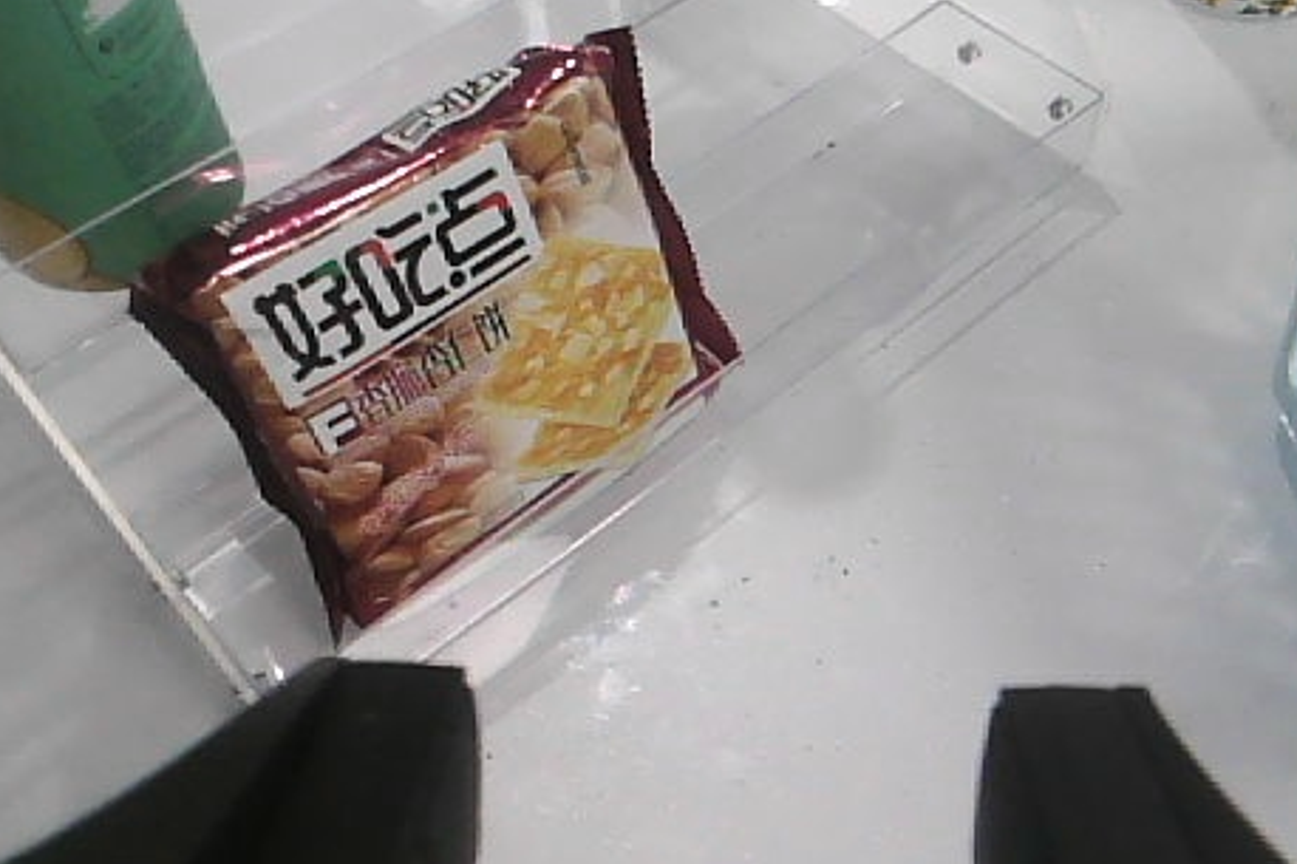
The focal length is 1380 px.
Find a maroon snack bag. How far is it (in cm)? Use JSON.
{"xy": [457, 324], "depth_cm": 36.2}
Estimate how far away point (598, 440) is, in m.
0.41
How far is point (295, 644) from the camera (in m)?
0.41
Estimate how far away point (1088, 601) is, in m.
0.41
